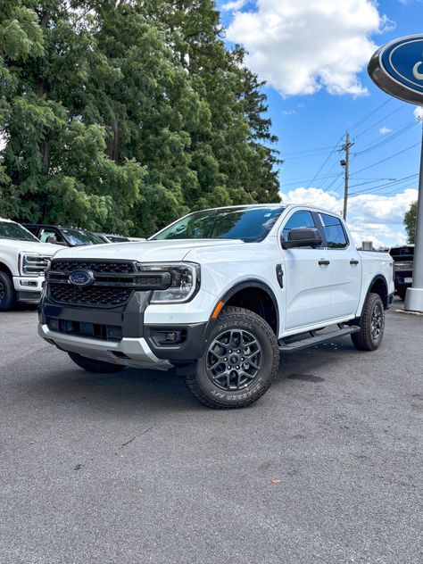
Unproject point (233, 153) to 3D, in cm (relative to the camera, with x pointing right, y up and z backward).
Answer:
(124, 725, -2775)

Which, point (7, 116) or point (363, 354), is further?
point (7, 116)

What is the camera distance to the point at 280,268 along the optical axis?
4.64 metres

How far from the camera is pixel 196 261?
150 inches

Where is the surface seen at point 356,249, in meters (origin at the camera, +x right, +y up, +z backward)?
(1.94, 0.44, -6.56)

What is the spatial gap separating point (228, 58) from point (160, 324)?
3288 cm

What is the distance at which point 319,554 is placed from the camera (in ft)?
7.16

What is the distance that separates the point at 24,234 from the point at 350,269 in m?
7.51

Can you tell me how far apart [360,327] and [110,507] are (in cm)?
474

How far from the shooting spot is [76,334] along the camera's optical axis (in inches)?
161

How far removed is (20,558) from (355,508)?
1656 mm

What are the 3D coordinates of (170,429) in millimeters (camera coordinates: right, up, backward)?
(-301, -1095, -3633)

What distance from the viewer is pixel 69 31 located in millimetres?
16297

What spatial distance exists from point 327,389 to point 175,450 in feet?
6.83

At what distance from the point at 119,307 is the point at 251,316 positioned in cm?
111

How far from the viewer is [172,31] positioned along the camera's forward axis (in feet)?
78.2

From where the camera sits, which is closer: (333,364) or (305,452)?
(305,452)

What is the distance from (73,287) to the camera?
4145 millimetres

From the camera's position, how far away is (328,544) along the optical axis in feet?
7.41

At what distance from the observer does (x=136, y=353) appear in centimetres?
366

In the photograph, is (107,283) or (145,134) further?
(145,134)

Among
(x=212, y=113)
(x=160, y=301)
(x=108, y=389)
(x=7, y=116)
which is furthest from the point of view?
(x=212, y=113)

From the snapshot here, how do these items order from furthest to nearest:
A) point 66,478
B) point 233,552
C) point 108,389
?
1. point 108,389
2. point 66,478
3. point 233,552
